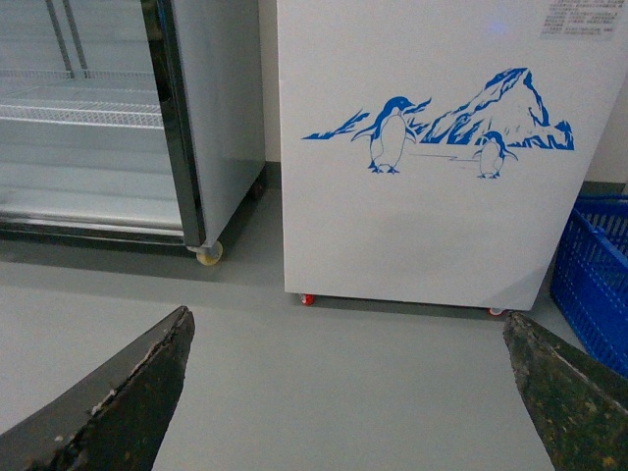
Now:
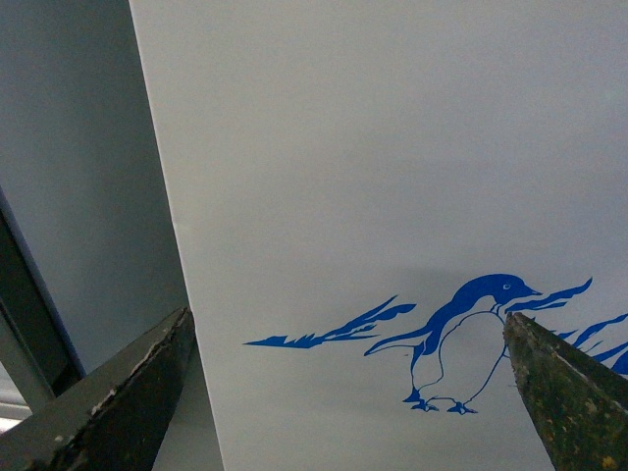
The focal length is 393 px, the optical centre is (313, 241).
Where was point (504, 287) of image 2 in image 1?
moved
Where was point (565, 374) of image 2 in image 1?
on the gripper
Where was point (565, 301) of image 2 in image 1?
moved
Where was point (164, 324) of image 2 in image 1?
on the gripper
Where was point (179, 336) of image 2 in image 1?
on the gripper
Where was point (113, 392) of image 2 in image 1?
on the gripper
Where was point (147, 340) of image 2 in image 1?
on the gripper
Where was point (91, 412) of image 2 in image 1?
on the gripper
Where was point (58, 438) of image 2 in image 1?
on the gripper
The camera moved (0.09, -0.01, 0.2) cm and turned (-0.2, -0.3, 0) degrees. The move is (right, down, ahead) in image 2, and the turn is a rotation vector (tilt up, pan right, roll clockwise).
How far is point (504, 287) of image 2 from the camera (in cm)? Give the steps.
Match in image 1: it moved, so can't triangulate
Depth ≈ 21.9 cm
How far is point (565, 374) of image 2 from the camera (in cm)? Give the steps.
Match in image 1: it moves with the camera, so can't triangulate
Depth ≈ 7.8 cm
